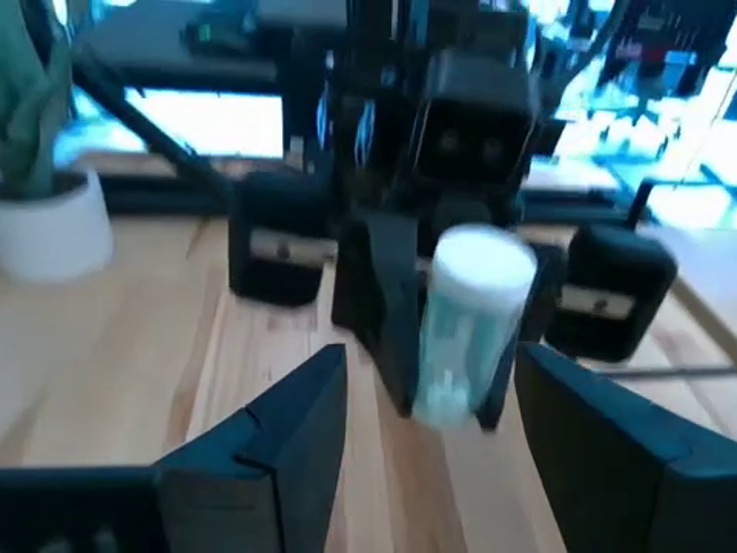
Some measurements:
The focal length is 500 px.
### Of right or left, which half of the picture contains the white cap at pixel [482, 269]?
Right

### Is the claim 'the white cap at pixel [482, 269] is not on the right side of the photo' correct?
No

